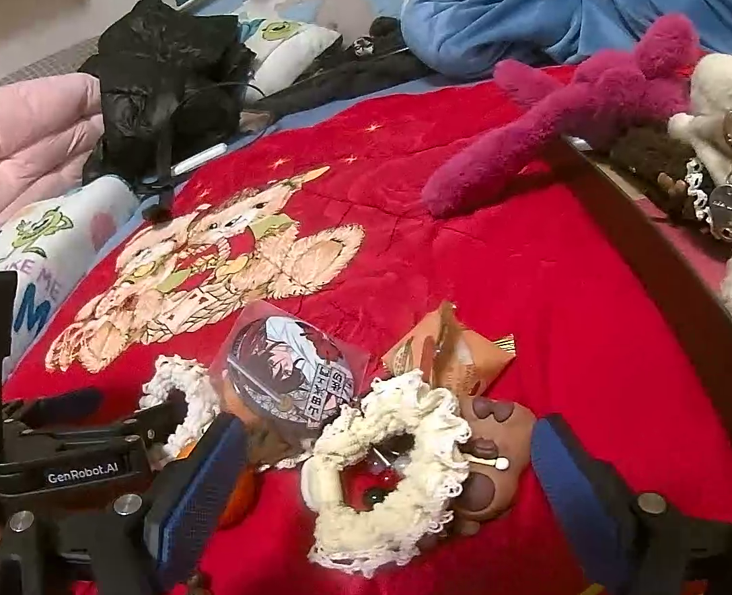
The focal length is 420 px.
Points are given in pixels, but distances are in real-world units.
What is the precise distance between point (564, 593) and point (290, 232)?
1.043ft

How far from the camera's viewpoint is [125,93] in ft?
2.467

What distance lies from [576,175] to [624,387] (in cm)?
14.9

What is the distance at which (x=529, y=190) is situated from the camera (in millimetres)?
273

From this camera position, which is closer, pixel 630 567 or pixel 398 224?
pixel 630 567

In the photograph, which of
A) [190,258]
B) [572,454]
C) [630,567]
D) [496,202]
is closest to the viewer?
[630,567]

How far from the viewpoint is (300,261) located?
30.0cm

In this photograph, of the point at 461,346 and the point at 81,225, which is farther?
the point at 81,225

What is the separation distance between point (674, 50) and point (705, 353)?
0.193 m

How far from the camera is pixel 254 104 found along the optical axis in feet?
2.945

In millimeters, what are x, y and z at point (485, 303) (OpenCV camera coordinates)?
(60, 3, 202)

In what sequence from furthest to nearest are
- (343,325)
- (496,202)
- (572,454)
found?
(496,202) > (343,325) > (572,454)

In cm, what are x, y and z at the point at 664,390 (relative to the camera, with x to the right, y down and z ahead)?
(11.5, 3.6, 12.7)

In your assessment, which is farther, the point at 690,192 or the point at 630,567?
the point at 690,192

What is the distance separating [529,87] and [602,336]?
0.199m

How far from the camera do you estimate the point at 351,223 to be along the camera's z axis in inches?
12.65

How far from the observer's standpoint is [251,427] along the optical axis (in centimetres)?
16.5

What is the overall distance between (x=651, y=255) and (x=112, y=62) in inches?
46.29

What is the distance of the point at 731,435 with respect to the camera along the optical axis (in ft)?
0.319

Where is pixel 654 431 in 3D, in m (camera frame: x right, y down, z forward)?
(0.103, 0.048, 0.117)

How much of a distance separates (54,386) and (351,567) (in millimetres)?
321

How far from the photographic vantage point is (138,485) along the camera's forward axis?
5.84 inches

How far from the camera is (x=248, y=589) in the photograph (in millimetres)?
122
